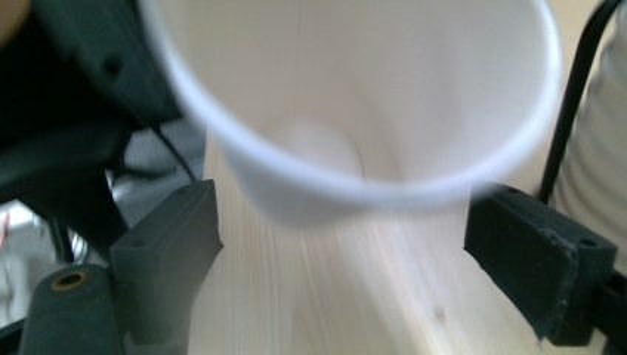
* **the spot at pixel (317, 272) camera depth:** 0.214 meters
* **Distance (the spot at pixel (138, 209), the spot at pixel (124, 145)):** 0.984 meters
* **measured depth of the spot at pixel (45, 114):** 0.378 meters
